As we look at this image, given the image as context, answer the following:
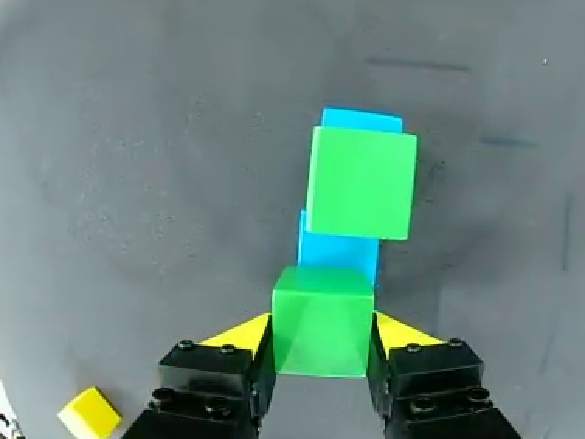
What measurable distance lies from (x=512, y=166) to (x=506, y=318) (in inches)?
3.21

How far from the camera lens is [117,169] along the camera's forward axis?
0.519 feet

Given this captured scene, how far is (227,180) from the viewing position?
15.1cm

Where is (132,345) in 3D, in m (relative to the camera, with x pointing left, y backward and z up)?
(0.097, -0.170, -0.076)

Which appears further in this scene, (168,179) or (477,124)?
(168,179)

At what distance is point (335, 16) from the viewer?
136mm

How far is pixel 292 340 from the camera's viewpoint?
94mm

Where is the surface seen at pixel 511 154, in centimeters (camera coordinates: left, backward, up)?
(-10.7, -13.3, 3.1)

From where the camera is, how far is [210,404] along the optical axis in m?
0.067

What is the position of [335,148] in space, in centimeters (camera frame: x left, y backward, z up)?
(-1.2, -8.8, 2.0)

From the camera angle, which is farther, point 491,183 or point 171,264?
point 171,264

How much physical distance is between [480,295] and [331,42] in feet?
0.477

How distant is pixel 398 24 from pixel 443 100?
4.4 cm

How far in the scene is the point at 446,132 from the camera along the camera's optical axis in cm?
13.6

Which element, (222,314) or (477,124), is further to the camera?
(222,314)

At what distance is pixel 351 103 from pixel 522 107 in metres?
0.090

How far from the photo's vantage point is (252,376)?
0.075 metres

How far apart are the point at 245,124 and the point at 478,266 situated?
132mm

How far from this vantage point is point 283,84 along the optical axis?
143 millimetres

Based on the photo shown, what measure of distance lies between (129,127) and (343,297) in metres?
0.138

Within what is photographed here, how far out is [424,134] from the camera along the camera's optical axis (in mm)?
138
